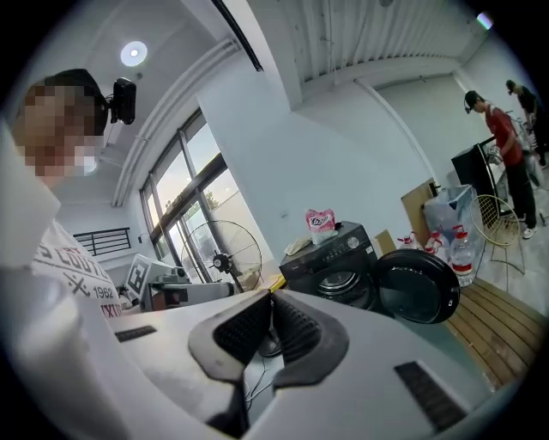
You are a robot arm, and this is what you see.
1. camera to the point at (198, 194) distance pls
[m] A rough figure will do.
2.24 m
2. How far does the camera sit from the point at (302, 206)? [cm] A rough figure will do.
148 cm
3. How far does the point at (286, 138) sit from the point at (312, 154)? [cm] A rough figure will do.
39 cm
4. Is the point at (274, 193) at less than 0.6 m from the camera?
No
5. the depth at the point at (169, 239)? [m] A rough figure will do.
2.67 m
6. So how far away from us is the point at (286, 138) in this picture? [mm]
1459 mm
